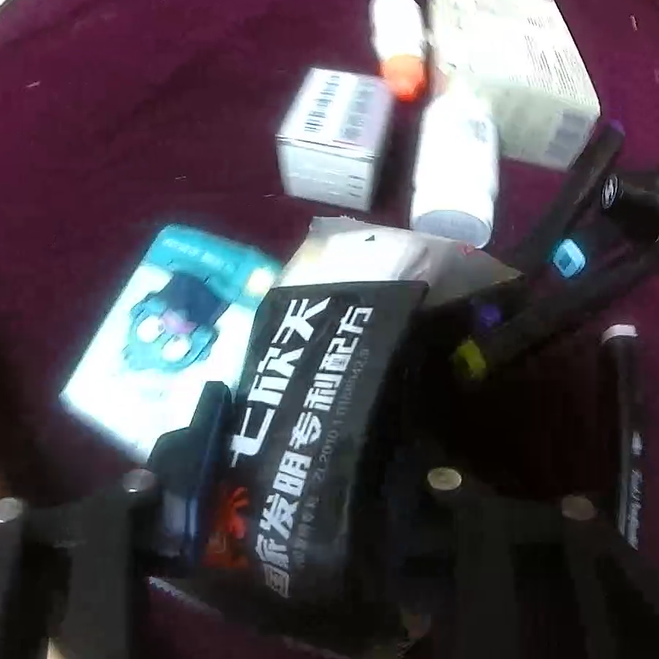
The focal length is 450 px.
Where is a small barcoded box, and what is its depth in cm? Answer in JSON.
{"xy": [336, 142], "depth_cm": 15.4}
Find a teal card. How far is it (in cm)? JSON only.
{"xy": [167, 332], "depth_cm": 14.3}
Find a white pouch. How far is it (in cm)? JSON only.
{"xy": [366, 251], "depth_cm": 11.4}
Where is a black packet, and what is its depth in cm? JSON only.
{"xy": [322, 441], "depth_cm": 8.4}
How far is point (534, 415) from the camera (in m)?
0.14
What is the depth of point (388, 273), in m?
0.11
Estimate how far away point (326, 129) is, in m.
0.16
